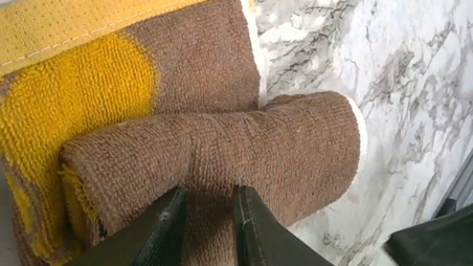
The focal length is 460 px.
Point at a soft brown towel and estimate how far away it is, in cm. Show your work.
Position in the image: (285, 149)
Opposite edges: (208, 114), (231, 263)
Apparent size = sqrt((231 - 208)^2 + (263 - 114)^2) = 151 px
Physical size: about 5.4 cm
Distance from the camera = focal length * physical size / apparent size = 460 * 5.4 / 151 = 16.5 cm
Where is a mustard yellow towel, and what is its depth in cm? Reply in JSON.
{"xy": [125, 46], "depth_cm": 14.3}
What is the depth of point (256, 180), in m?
0.159
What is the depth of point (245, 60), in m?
0.187
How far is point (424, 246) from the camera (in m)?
0.153
